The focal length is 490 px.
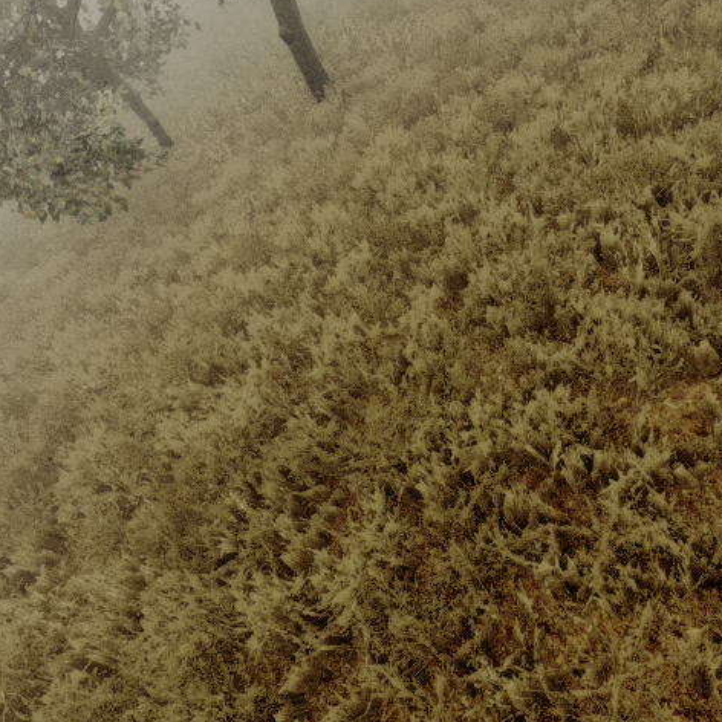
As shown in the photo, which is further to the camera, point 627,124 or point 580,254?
point 627,124

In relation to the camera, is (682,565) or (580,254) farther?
(580,254)

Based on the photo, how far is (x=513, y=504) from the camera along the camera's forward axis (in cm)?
287

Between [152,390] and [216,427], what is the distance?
1.16 m

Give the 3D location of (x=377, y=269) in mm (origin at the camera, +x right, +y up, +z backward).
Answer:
(201, 1026, -5404)

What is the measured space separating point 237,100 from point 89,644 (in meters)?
10.00

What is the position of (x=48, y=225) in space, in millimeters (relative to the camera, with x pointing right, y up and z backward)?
(-6329, 2817, -10616)

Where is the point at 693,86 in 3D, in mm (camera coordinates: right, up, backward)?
(3100, 2560, -4115)

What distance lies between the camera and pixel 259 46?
43.0 feet

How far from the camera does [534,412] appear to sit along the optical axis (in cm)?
300

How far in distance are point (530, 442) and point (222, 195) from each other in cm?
685

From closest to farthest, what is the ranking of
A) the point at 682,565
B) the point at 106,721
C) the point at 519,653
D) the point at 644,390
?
the point at 682,565
the point at 519,653
the point at 644,390
the point at 106,721

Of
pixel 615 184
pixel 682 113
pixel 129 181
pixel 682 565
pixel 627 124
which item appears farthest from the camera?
pixel 129 181

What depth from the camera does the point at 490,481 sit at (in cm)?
290

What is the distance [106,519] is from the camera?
439 centimetres

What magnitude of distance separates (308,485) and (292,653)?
3.57 ft

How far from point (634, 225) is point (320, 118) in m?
5.69

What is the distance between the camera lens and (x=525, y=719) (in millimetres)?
2503

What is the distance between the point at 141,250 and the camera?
7910mm

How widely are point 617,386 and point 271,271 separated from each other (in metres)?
3.64

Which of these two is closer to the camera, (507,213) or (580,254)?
(580,254)

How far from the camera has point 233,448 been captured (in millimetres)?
4243

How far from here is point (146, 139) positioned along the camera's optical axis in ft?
39.3
